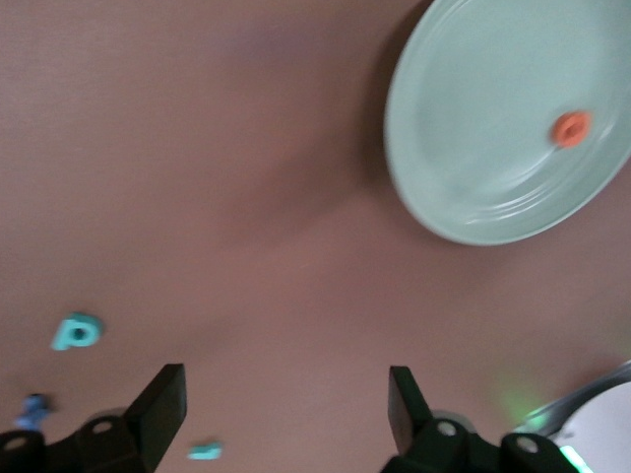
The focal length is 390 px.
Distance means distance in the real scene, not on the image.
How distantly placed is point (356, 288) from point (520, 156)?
163mm

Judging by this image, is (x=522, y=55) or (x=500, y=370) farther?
(x=500, y=370)

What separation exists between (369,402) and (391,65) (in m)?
0.318

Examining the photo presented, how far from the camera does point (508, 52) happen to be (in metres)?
0.257

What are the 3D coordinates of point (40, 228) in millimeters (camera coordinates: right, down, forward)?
(-181, -5, 256)

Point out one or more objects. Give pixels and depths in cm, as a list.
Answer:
- green plate (497, 124): 27.9 cm

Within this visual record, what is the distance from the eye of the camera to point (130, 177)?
0.252m

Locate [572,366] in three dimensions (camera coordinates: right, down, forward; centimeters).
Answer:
(29.1, 14.8, 44.0)

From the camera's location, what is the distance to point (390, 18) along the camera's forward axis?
0.238 metres

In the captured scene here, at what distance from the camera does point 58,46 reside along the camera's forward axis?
0.213 metres

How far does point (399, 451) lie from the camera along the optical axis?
0.426 feet

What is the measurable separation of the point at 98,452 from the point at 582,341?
0.476 metres

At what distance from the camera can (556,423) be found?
0.489 metres

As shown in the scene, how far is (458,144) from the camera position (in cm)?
28.0

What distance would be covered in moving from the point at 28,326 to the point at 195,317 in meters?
0.118

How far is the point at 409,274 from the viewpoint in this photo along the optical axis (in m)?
0.333

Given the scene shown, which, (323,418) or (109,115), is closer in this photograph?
(109,115)

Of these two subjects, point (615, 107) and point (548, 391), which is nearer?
point (615, 107)
